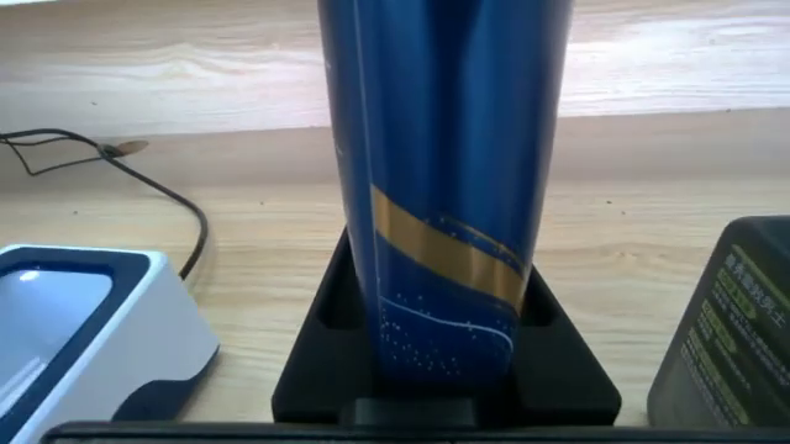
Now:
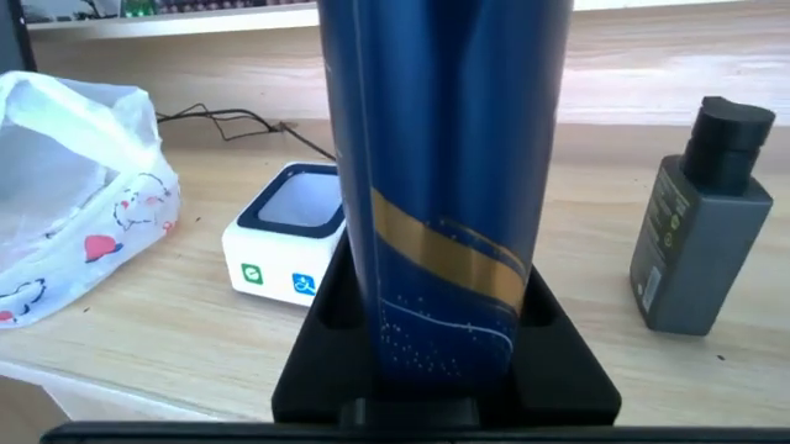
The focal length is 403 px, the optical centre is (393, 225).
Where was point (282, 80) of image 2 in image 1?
[117, 84]
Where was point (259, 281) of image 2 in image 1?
out of view
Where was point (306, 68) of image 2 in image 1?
[153, 65]
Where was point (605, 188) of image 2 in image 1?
[569, 217]
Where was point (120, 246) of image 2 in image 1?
out of view
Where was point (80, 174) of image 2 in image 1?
out of view
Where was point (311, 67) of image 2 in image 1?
[159, 63]
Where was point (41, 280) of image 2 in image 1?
out of view
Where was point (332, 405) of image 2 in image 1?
on the gripper
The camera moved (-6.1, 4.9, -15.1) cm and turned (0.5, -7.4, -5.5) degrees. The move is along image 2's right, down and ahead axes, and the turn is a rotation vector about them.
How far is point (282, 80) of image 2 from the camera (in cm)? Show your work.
In image 1: (117, 84)
Lens distortion: small
With the camera's turn undone = (117, 84) rotated by (-0.5, 7.4, 5.5) degrees = (201, 76)
Disparity in x = 201 - 282 = -81 px
Pixels from centre = 201 - 393 = -192 px
Depth = (focal length · move right - pixels from centre · move ahead) / disparity = (403 · (-6.1) - (-192) · (-15.1)) / (-81) = (-2458.3 - 2899.2) / (-81) = -5357.5 / (-81) = 66.1 cm
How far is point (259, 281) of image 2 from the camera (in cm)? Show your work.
In image 1: out of view, so can't triangulate
Depth by eye ≈ 29.9 cm
